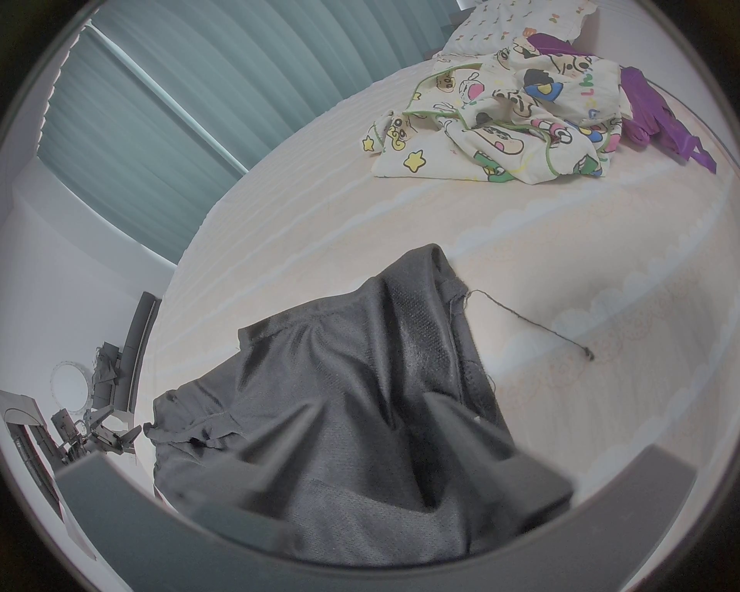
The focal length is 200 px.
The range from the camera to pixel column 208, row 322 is 28 centimeters.
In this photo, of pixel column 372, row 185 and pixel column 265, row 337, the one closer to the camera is pixel column 265, row 337.
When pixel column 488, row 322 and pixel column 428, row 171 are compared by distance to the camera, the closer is pixel column 488, row 322.
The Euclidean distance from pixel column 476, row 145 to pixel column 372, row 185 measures 12 centimeters.
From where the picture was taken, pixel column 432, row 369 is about 11 centimeters away.
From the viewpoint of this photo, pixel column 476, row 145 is 13 centimeters away.
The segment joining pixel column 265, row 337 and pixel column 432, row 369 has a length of 13 centimeters.
